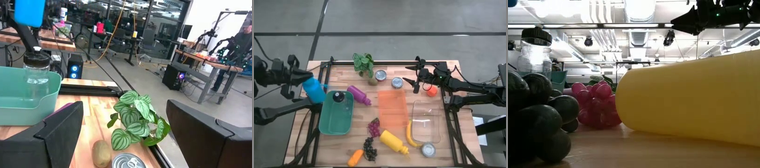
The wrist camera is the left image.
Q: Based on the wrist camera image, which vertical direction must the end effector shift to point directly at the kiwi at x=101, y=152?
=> down
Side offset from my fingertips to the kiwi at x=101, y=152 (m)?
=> left by 0.042 m
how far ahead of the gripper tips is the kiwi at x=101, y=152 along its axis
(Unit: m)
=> around 0.197 m
